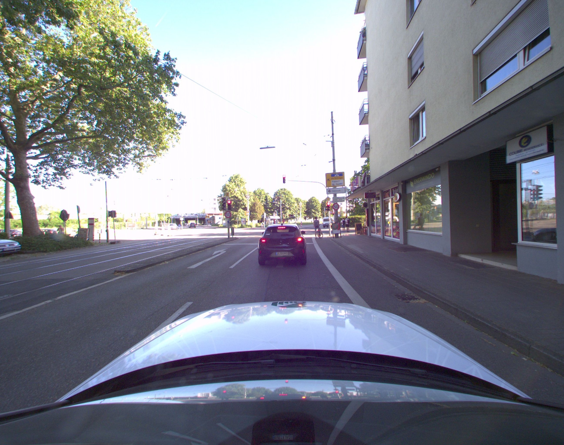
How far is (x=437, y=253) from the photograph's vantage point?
760 cm

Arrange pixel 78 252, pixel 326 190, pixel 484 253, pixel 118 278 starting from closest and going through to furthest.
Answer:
pixel 118 278, pixel 484 253, pixel 78 252, pixel 326 190

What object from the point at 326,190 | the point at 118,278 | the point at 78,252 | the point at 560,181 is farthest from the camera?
the point at 326,190

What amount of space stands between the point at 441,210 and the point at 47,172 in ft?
90.4

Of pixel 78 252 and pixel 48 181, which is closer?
pixel 78 252

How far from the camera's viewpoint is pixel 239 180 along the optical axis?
59.1m

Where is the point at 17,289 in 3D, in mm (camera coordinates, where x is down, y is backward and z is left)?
(1586, -4984, 6328)

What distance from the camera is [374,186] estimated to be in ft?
40.1

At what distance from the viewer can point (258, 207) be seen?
66.9m

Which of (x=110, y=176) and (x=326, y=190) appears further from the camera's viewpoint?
(x=110, y=176)

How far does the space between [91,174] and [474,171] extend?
1104 inches

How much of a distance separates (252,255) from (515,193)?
854 centimetres

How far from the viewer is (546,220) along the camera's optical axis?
14.3 ft

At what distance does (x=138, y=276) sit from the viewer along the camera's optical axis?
6075mm

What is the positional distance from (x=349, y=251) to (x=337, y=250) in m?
0.74

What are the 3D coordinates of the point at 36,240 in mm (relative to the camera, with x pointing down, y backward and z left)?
(1228, -13577, 16029)

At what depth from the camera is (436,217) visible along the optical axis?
29.5 ft

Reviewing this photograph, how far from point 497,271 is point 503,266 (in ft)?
2.20

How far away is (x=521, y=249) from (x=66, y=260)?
1586 cm

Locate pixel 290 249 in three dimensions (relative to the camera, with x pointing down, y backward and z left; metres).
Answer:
(0.92, -7.03, -0.15)

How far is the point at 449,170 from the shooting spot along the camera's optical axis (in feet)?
23.1

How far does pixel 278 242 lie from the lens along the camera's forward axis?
708 centimetres

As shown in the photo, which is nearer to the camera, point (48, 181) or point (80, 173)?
point (48, 181)
